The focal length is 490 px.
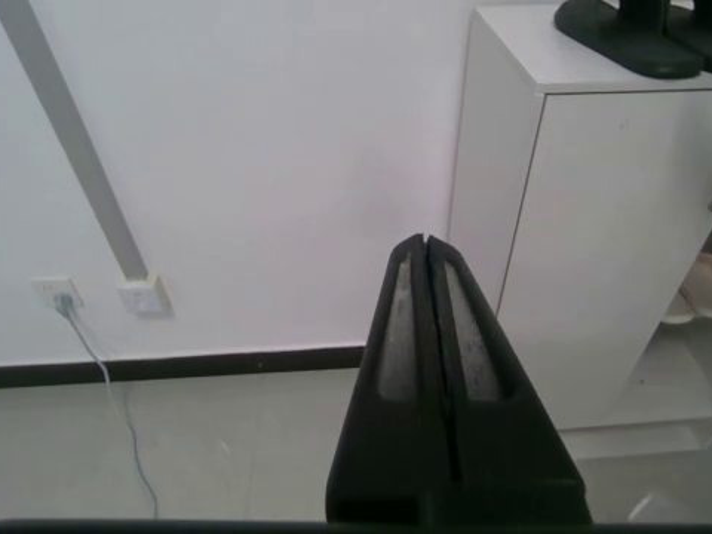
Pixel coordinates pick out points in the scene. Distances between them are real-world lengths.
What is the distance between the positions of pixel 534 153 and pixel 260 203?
49.6 centimetres

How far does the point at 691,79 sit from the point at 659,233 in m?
0.18

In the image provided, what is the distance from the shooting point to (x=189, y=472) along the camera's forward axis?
98.5 centimetres

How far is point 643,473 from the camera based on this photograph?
0.93 metres

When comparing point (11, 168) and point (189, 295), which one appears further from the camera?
point (189, 295)

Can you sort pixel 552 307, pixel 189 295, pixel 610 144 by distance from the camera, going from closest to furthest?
1. pixel 610 144
2. pixel 552 307
3. pixel 189 295

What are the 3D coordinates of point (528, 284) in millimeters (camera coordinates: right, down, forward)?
(211, 21, 584)

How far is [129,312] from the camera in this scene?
38.90 inches

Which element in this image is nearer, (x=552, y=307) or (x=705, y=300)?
(x=552, y=307)

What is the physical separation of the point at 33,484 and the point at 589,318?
1076 mm

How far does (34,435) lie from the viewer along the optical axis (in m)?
1.06

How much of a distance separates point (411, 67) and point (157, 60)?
13.56 inches

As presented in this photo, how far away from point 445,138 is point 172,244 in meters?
0.51

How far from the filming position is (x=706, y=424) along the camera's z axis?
36.06 inches

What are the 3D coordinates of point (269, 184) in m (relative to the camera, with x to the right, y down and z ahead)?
(-0.141, -0.134, 0.806)

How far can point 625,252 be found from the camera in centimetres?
56.4

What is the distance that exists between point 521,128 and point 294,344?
740 millimetres

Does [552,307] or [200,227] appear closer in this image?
[552,307]

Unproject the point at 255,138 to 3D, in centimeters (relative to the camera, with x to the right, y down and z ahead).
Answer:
(-15.1, -19.4, 75.1)

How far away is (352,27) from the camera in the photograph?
65.2cm

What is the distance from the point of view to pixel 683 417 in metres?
0.86

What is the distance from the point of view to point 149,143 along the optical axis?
75.2 cm

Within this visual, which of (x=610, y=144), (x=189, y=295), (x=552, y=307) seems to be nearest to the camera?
(x=610, y=144)
